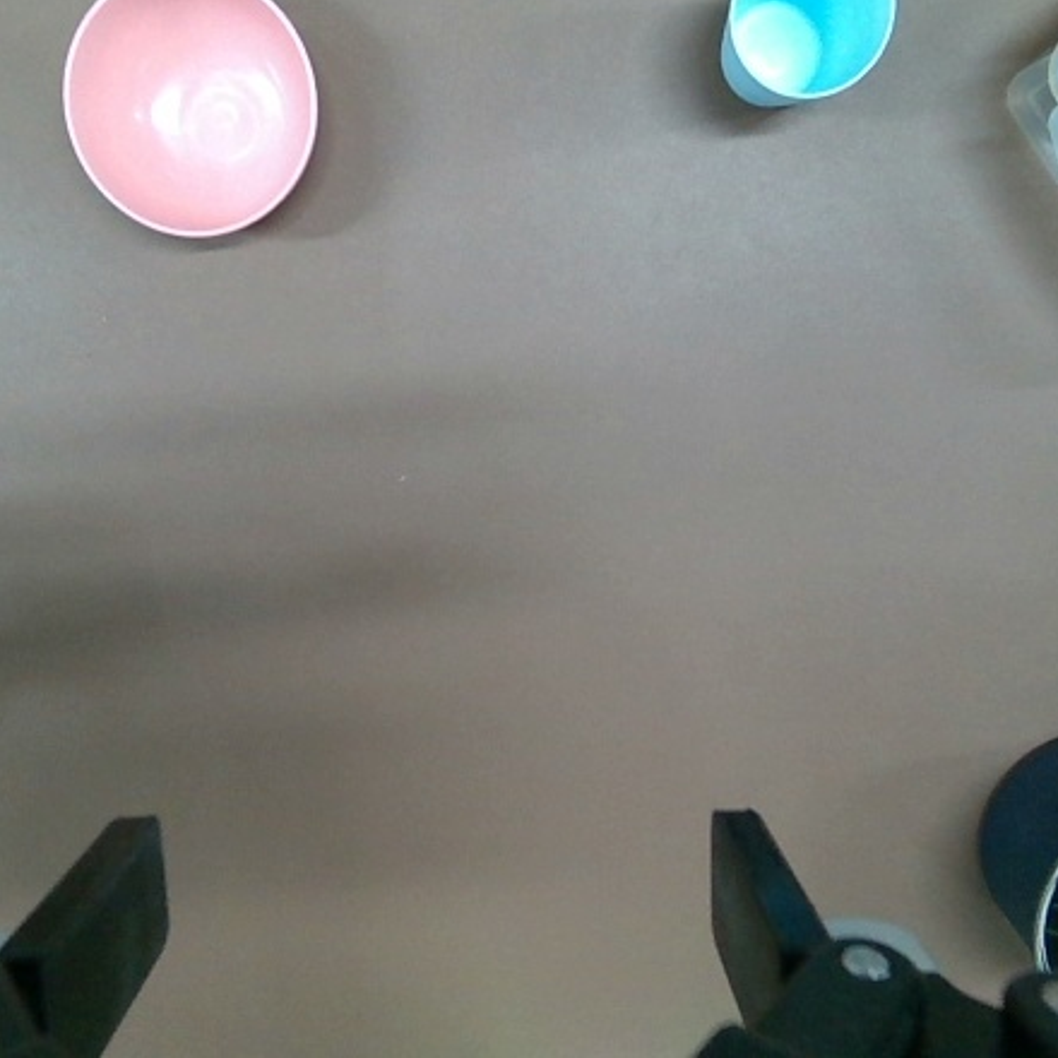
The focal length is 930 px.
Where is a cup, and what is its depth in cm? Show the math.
Position in the image: (816, 1)
Edges: (729, 15), (893, 15)
Apparent size = 893 - 729 = 164 px
Real size ≈ 8.7 cm
Depth = focal length × real size / apparent size = 930 × 8.7 / 164 = 49.3 cm
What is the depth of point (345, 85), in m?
0.53
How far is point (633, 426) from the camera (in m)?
0.56
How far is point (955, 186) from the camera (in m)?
0.52
